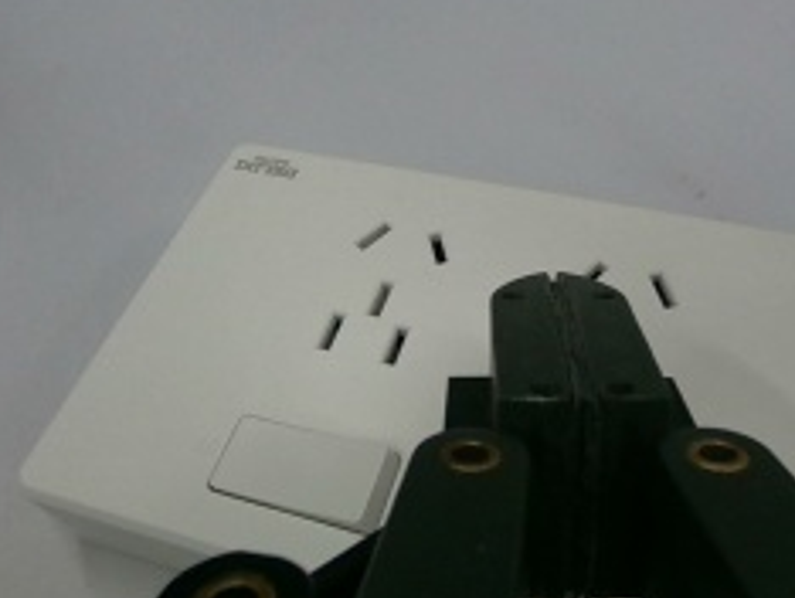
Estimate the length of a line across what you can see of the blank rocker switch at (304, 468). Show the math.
Actual span ≈ 1.3 cm
Edges: (292, 514), (315, 433)
Span in pixels = √((315 − 292)² + (514 − 433)²) = 84 px
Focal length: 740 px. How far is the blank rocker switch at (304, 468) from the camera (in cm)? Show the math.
Depth = focal length × actual span / span in pixels = 740 × 1.3 / 84 = 11.5 cm
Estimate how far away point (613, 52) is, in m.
0.218
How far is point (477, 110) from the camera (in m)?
0.206
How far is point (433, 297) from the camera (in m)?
0.139
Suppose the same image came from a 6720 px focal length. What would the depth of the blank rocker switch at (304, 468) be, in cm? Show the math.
Depth = focal length × actual span / span in pixels = 6720 × 1.3 / 84 = 104.0 cm
